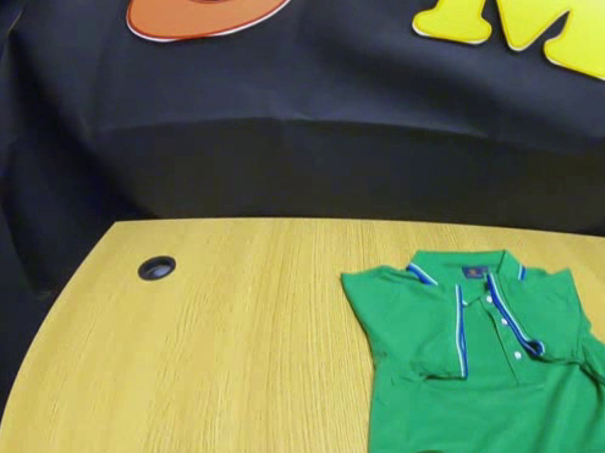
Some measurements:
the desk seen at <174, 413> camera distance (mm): 296
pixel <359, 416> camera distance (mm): 282
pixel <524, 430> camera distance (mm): 239
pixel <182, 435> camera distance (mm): 275
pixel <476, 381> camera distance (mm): 297
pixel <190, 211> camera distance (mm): 620
